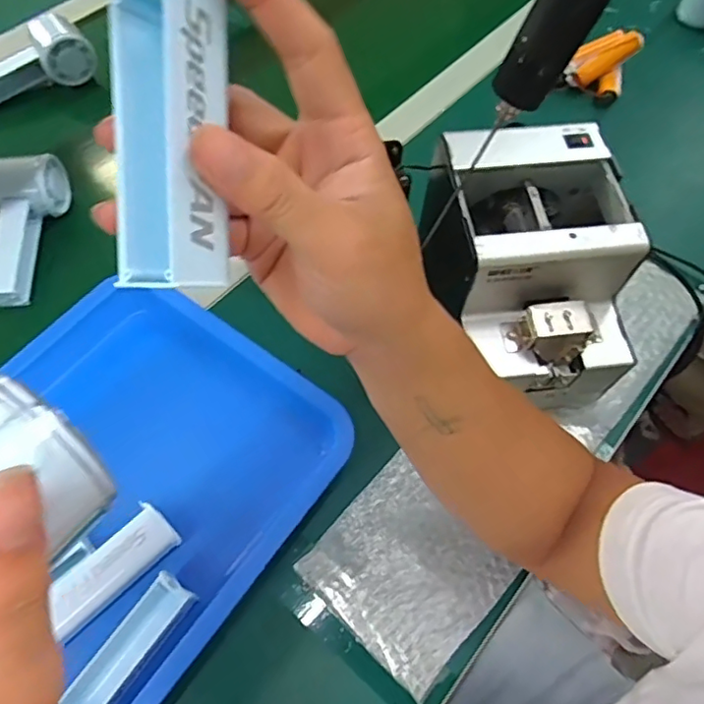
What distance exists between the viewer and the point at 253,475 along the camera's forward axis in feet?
1.502

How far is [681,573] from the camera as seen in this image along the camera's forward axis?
0.286 meters

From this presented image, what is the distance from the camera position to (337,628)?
41.3cm

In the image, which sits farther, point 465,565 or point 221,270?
point 465,565

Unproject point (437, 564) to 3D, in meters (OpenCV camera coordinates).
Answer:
(0.062, 0.154, 0.424)

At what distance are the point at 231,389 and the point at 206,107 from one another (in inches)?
13.08

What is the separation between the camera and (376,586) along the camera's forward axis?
422 millimetres

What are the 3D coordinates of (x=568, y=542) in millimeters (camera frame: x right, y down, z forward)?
(138, 121, 373)

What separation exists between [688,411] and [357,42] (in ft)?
3.952

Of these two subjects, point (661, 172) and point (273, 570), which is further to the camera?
point (661, 172)

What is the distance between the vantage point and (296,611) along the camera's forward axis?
16.45 inches

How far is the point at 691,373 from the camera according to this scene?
3.059 feet

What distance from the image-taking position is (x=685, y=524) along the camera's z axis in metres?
0.300

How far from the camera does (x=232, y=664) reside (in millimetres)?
399

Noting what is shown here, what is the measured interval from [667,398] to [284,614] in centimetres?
95.2

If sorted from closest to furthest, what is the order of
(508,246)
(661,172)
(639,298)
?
(508,246)
(639,298)
(661,172)

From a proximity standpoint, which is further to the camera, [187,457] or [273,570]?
[187,457]

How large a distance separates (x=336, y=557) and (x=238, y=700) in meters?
0.111

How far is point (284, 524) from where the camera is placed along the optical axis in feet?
1.417

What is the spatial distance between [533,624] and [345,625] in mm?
235

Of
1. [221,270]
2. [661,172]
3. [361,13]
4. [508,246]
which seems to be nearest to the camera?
[221,270]

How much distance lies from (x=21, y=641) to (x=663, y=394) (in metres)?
1.183

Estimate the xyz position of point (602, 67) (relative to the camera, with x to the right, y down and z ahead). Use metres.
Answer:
(0.284, -0.323, 0.665)
